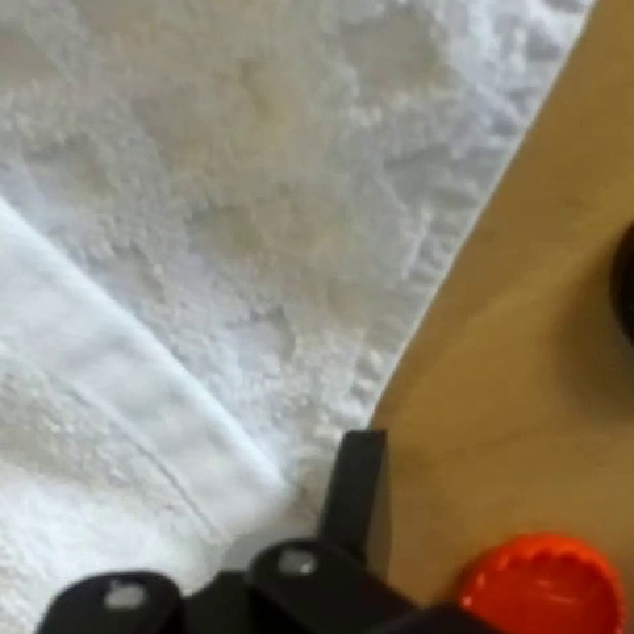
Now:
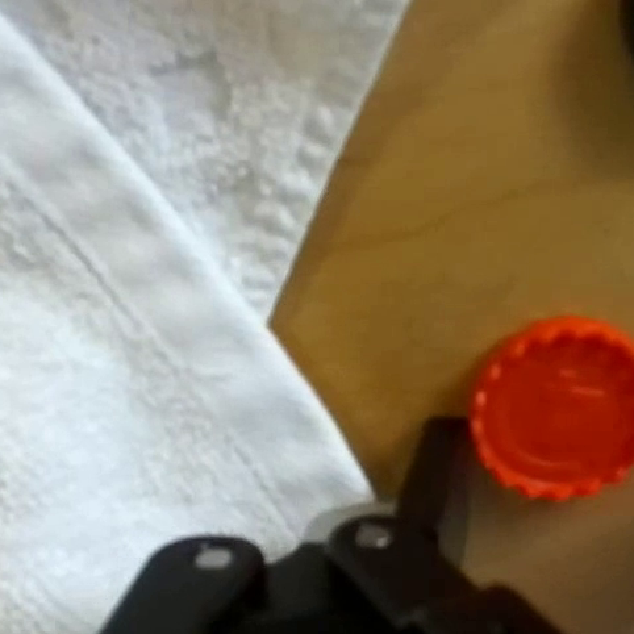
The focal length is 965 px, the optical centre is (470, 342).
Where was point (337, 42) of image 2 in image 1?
[386, 304]
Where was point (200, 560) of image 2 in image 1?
on the gripper
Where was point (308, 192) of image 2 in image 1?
[359, 418]
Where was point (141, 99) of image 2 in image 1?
[220, 348]
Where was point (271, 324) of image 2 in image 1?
hidden
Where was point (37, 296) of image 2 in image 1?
[129, 513]
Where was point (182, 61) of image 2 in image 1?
[254, 316]
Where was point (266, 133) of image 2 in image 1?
[324, 372]
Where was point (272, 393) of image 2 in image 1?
hidden
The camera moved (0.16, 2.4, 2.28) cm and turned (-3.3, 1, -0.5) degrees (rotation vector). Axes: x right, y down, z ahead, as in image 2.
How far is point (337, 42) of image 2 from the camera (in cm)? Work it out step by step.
In image 1: (386, 304)
Lens distortion: small
With the camera's turn undone = (386, 304) rotated by (3.3, -1, 0.5) degrees = (369, 247)
Parallax in y = 247 − 42 = 205 px
Pixels from centre = 247 − 342 = -95 px
Depth = (focal length × move down − pixels from centre × move ahead) ÷ parallax = (965 × 2.4 − (-95) × 2.28) ÷ 205 = (2316 − (-216.6)) ÷ 205 = 2532.6 ÷ 205 = 12.4 cm
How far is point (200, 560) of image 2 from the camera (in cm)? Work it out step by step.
In image 1: it moves with the camera, so can't triangulate
Depth ≈ 11.2 cm
